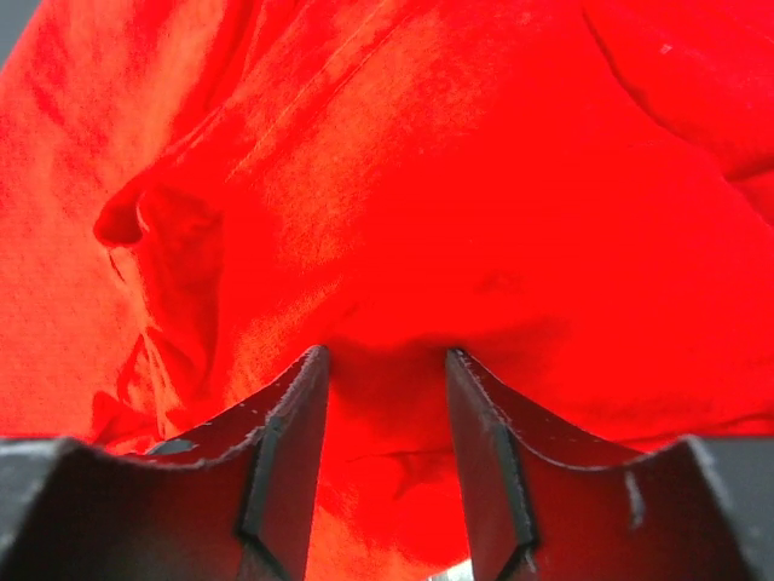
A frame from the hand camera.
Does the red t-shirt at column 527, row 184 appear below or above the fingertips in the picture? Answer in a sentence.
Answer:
The red t-shirt at column 527, row 184 appears above the fingertips in the picture.
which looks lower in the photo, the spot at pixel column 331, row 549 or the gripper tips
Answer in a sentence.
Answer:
In the photo, the spot at pixel column 331, row 549 appears lower than the gripper tips.
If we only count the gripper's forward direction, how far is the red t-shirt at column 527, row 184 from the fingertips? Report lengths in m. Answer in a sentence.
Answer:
The forward distance from the fingertips along the tool axis to the red t-shirt at column 527, row 184 is 0.025 meters.
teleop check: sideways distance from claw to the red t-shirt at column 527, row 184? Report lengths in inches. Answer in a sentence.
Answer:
The arm's lateral step to align the jaws with the red t-shirt at column 527, row 184 is 1.5 inches right.
